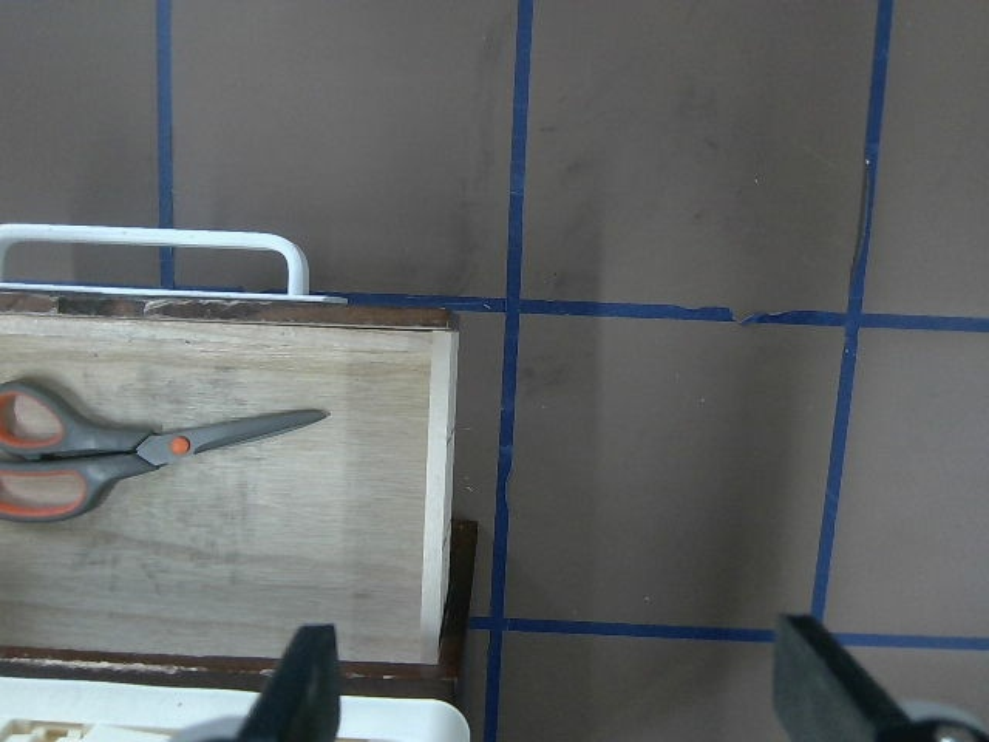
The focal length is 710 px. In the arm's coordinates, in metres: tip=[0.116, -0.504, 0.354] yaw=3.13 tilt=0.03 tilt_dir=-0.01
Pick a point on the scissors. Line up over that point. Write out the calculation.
Scissors: pixel (78, 456)
Where the gripper would land: (530, 406)
Offset right in the image ≈ -0.245 m
Offset up in the image ≈ -0.006 m
Image right, in the arm's axes = (cos(yaw), sin(yaw)) = (cos(3.13), sin(3.13)) = (-1.000, 0.012)
Image up, in the arm's axes = (-sin(yaw), cos(yaw)) = (-0.012, -1.000)
Move = offset right * image right + offset up * image up = -0.245 * (-1.000, 0.012) + (-0.006) * (-0.012, -1.000) = (0.245, 0.003) m
New position = tip + move = (0.116, -0.504) + (0.245, 0.003) = (0.361, -0.501) m
Distance to move = sqrt(0.245^2 + 0.003^2) = 0.245 m
Lined up to begin with (within 0.02 m)? 0.245 >= 0.02, so no
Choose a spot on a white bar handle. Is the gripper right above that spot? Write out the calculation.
White bar handle: pixel (11, 232)
Where the gripper would land: (530, 406)
Offset right in the image ≈ -0.260 m
Offset up in the image ≈ 0.112 m
Image right, in the arm's axes = (cos(yaw), sin(yaw)) = (cos(3.13), sin(3.13)) = (-1.000, 0.012)
Image up, in the arm's axes = (-sin(yaw), cos(yaw)) = (-0.012, -1.000)
Move = offset right * image right + offset up * image up = -0.260 * (-1.000, 0.012) + 0.112 * (-0.012, -1.000) = (0.259, -0.115) m
New position = tip + move = (0.116, -0.504) + (0.259, -0.115) = (0.375, -0.619) m
Distance to move = sqrt(0.259^2 + (-0.115)^2) = 0.283 m
Lined up (within 0.02 m)? 0.283 >= 0.02, so no
